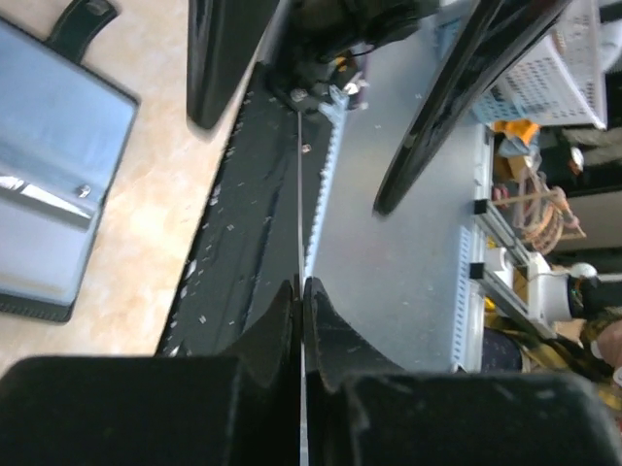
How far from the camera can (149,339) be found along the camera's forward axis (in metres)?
0.285

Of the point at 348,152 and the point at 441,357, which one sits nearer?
the point at 348,152

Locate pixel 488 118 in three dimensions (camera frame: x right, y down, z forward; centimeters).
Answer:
(34.5, -22.2, 82.1)

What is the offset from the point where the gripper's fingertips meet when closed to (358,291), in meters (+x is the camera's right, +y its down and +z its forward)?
(0.056, 0.047, 0.326)

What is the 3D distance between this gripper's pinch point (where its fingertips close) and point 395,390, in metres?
0.118

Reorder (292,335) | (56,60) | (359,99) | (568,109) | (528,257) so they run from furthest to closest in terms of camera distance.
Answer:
(528,257), (568,109), (359,99), (56,60), (292,335)

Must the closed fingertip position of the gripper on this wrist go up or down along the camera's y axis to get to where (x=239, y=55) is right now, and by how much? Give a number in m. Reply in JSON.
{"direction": "up", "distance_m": 0.067}

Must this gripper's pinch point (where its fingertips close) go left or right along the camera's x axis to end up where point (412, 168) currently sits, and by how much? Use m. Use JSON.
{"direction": "right", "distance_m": 0.026}

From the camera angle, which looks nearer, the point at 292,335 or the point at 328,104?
the point at 292,335

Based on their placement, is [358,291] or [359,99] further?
[359,99]

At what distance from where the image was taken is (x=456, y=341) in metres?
0.663

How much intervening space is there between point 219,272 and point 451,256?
0.457 meters

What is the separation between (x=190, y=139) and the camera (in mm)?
328

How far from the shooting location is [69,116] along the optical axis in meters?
0.257

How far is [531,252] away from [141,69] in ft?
3.026

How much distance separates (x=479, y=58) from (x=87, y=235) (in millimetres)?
245

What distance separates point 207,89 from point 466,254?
27.28 inches

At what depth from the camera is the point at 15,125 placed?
23.4 centimetres

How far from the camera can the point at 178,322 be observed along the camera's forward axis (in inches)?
11.86

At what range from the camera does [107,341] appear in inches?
10.36

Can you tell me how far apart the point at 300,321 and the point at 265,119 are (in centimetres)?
31.7

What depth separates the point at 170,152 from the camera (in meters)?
0.312

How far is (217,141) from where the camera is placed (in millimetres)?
347

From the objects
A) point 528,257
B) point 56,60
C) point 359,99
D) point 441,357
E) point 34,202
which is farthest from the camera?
point 528,257

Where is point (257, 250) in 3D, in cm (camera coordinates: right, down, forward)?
(-4.7, 1.6, 36.5)

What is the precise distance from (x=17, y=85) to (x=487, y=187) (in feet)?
2.640

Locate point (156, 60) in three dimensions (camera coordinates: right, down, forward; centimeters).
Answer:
(-11.6, -12.9, 31.1)
